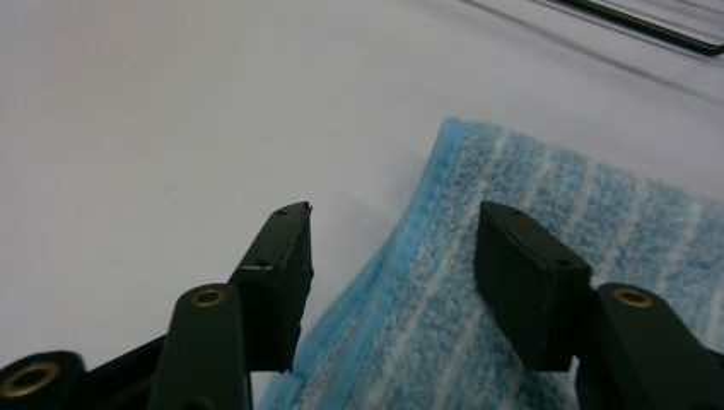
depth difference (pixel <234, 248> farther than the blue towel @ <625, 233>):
3.9 cm
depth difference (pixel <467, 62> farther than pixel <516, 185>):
6.8 cm
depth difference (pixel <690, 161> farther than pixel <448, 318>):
4.7 cm
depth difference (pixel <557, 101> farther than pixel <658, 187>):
5.1 cm
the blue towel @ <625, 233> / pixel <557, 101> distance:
8.2 cm
